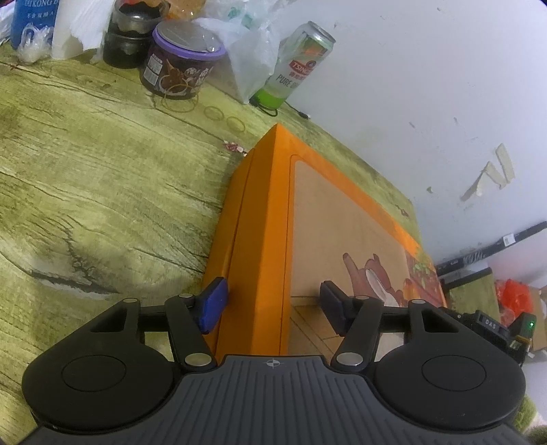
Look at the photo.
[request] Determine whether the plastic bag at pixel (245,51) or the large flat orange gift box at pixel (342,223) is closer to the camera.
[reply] The large flat orange gift box
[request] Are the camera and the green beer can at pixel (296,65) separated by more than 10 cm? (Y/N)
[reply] Y
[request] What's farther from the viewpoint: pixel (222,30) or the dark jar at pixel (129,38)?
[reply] Pixel (222,30)
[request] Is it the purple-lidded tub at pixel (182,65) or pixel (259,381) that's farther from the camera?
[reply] The purple-lidded tub at pixel (182,65)
